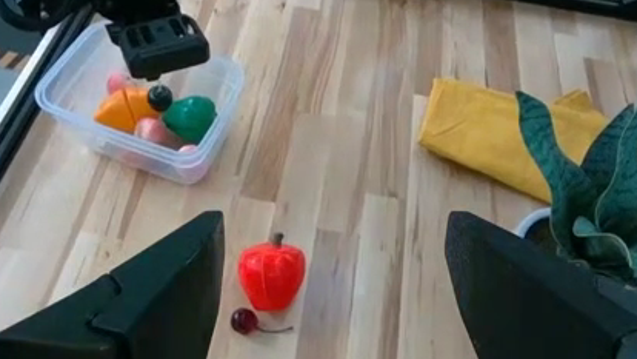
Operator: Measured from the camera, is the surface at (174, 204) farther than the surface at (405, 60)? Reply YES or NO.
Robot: NO
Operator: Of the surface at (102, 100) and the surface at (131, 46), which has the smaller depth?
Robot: the surface at (131, 46)
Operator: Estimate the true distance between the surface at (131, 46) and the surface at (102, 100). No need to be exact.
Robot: 0.21 meters
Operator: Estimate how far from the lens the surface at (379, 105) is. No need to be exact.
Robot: 0.58 meters
